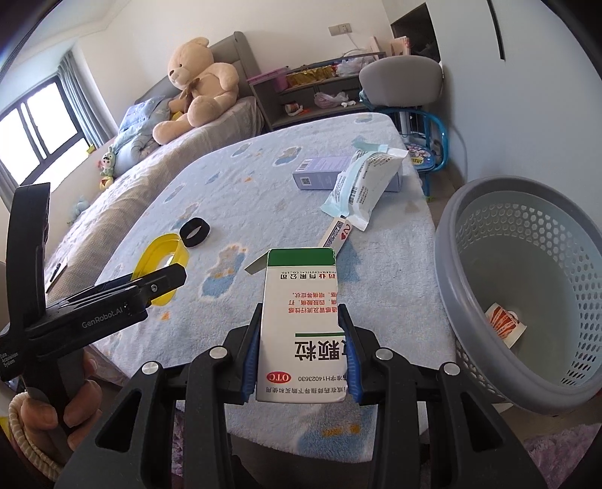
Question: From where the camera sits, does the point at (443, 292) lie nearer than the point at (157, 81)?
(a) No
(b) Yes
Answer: (b) Yes

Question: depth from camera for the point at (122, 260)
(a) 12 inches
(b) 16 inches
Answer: (b) 16 inches

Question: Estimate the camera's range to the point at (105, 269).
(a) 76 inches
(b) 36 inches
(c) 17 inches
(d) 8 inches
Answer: (c) 17 inches

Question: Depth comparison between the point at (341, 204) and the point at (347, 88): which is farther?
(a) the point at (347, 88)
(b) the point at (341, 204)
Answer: (a) the point at (347, 88)

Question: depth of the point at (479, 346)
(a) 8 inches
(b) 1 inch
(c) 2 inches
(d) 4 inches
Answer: (d) 4 inches

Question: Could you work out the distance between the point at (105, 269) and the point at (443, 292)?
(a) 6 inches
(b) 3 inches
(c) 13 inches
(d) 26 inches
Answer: (d) 26 inches

